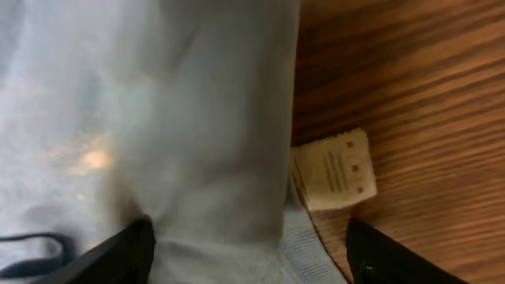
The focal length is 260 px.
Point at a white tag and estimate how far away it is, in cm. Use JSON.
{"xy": [332, 169], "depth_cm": 8.6}
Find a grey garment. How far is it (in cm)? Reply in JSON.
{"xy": [146, 84], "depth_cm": 7.5}
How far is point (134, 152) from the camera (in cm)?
8.2
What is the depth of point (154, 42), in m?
0.070
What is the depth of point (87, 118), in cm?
8.0
